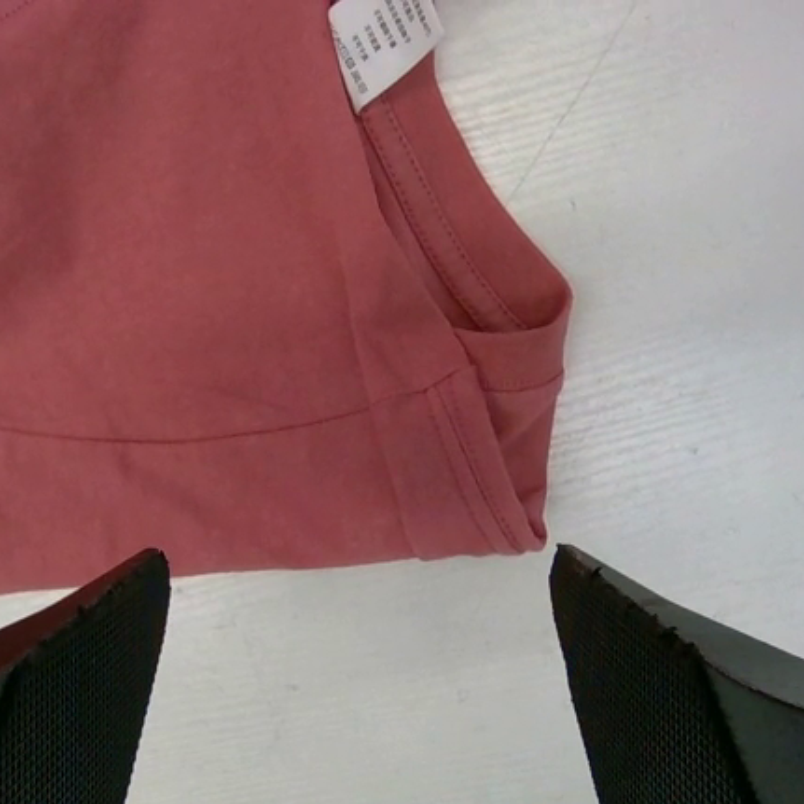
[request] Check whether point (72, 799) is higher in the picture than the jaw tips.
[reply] No.
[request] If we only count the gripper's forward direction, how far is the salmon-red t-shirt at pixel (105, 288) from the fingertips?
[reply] 11.5 centimeters.
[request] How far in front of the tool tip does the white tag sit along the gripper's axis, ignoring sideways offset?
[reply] 13.0 centimeters.
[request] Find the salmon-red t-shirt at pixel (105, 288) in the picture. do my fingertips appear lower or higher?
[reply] Lower.
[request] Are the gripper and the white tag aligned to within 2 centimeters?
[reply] No.
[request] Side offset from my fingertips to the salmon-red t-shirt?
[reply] Left: 8.5 centimeters.
